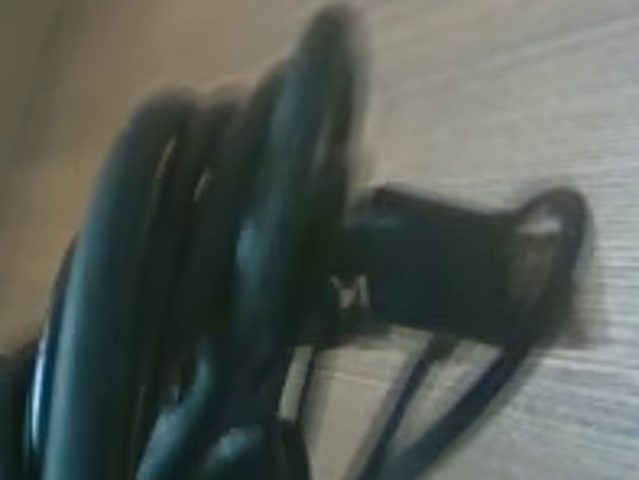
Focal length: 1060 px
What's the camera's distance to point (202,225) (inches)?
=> Roughly 3.6in.
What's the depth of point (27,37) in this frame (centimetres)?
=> The camera is 98.5cm from point (27,37).
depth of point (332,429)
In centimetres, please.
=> The camera is 42.4cm from point (332,429).
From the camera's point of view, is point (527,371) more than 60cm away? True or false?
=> False
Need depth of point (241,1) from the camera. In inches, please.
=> It's 24.2in away.
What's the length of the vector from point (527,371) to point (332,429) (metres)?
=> approx 0.100m
